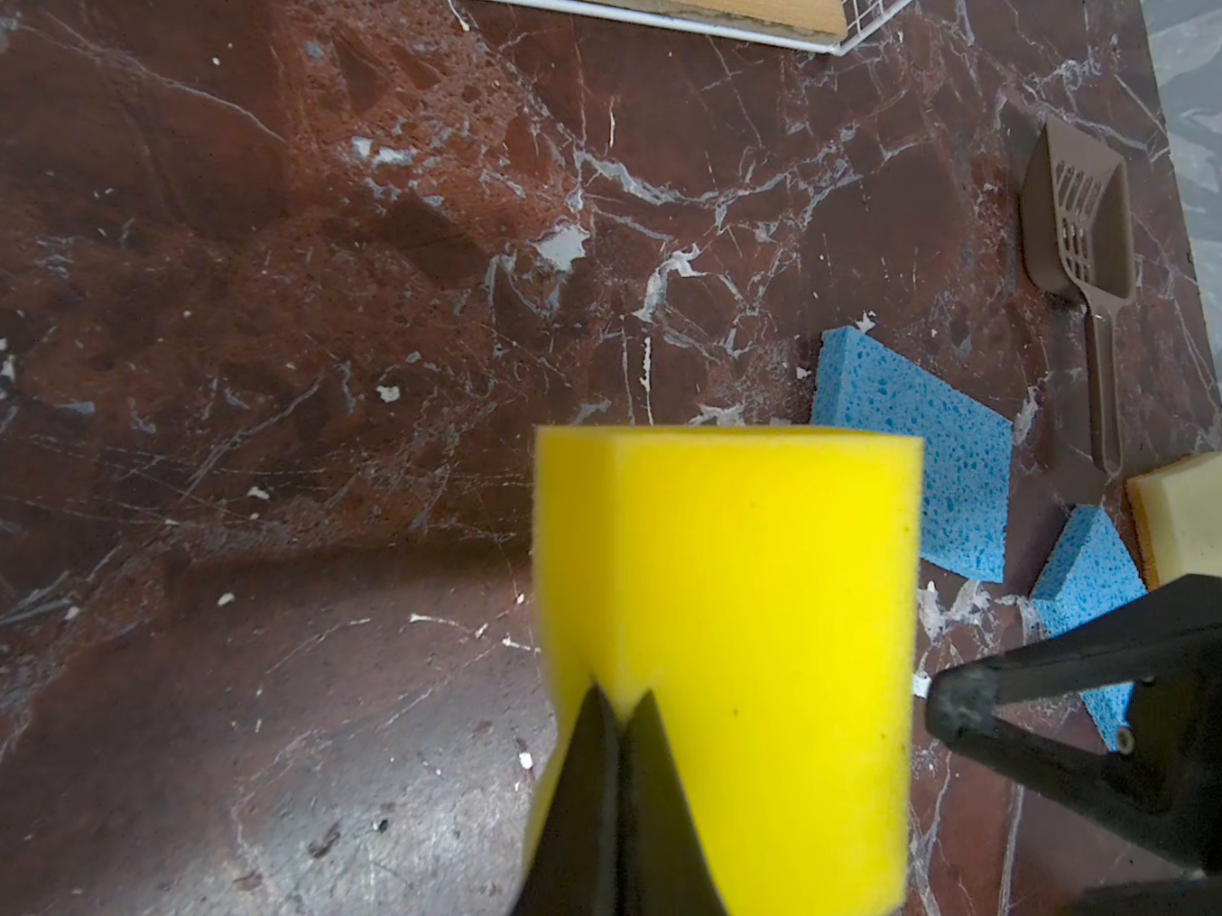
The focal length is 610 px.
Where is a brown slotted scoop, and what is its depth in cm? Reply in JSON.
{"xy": [1066, 166], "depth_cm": 37.2}
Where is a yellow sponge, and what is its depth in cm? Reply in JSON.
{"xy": [723, 546], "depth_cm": 8.5}
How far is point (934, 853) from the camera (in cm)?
26.6
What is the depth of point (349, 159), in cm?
18.9
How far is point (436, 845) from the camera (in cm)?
17.4
